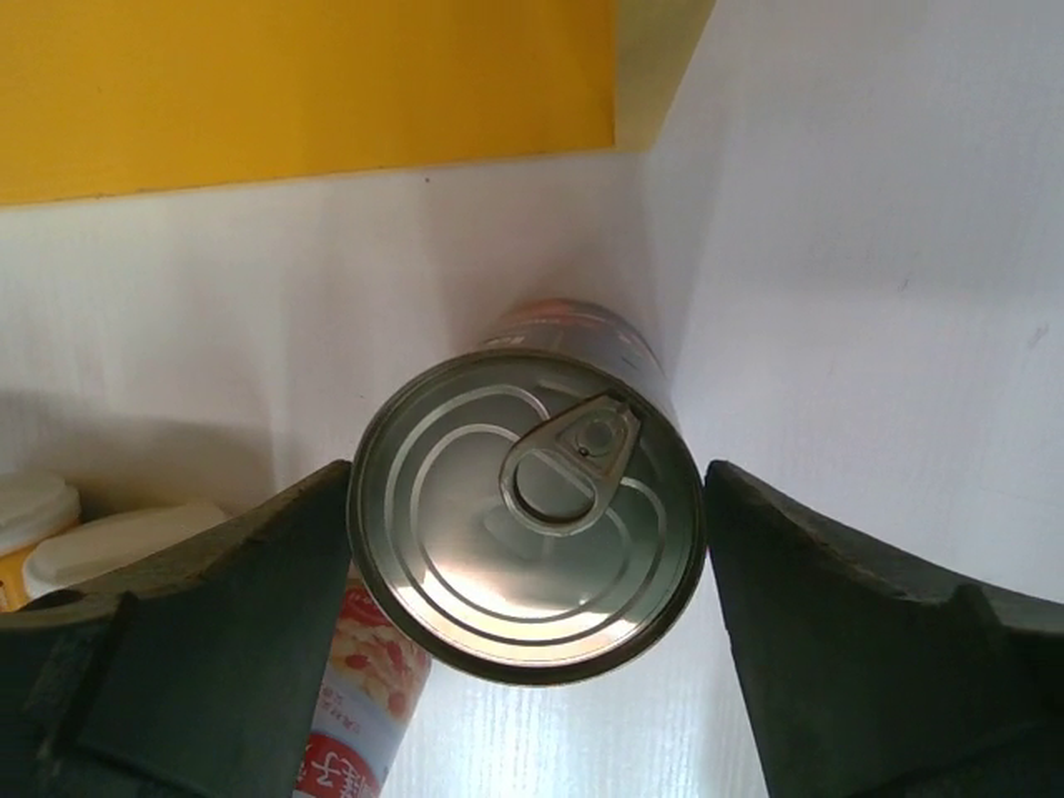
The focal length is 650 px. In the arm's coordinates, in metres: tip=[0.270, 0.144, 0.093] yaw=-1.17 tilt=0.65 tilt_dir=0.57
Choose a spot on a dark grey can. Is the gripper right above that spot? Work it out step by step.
Dark grey can: pixel (526, 527)
Where the gripper would land: (529, 472)
Error right in the image ≈ 0.001 m
Error up in the image ≈ -0.006 m
Image right, in the arm's axes = (cos(yaw), sin(yaw)) = (cos(-1.17), sin(-1.17)) = (0.390, -0.921)
Image up, in the arm's axes = (-sin(yaw), cos(yaw)) = (0.921, 0.390)
Move = error right × image right + error up × image up = 0.001 × (0.390, -0.921) + (-0.006) × (0.921, 0.390) = (-0.005, -0.003) m
Target = tip + move = (0.270, 0.144) + (-0.005, -0.003) = (0.265, 0.141) m
Length of the move = √((-0.005)² + (-0.003)²) = 0.006 m
Lined up (within 0.02 m)? 0.006 < 0.02, so yes
